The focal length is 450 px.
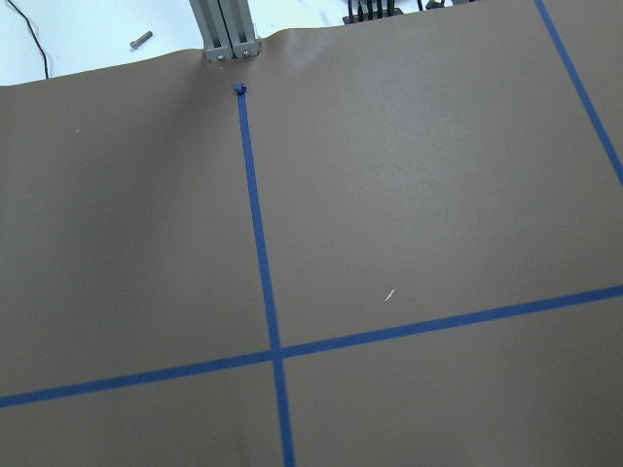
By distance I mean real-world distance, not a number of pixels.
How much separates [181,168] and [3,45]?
507 mm

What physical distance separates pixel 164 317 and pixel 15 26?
25.97 inches

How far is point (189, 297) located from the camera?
1.531ft

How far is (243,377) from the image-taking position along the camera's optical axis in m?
0.432

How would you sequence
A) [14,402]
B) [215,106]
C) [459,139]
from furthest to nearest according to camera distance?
1. [215,106]
2. [459,139]
3. [14,402]

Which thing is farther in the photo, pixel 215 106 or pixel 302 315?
pixel 215 106

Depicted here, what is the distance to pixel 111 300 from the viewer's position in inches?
18.56

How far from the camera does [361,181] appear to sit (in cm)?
50.4

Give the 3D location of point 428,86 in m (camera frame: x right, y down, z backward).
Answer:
(0.141, -0.178, -0.547)

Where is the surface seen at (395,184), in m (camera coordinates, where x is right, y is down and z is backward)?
(0.092, -0.053, -0.499)

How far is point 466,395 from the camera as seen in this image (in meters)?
0.412

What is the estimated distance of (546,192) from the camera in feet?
1.583

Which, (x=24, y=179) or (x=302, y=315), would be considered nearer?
(x=302, y=315)

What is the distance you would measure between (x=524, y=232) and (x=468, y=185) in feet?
0.246

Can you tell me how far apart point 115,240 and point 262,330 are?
19.6cm

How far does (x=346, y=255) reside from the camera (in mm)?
472

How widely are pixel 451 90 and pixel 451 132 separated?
0.060 m

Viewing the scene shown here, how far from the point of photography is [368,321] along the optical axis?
44.4 cm

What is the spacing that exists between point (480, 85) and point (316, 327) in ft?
1.148

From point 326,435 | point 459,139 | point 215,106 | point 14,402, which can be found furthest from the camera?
point 215,106

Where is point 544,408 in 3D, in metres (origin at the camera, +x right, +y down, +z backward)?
(0.208, 0.158, -0.403)

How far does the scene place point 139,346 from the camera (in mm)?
450

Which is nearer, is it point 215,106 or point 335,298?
point 335,298
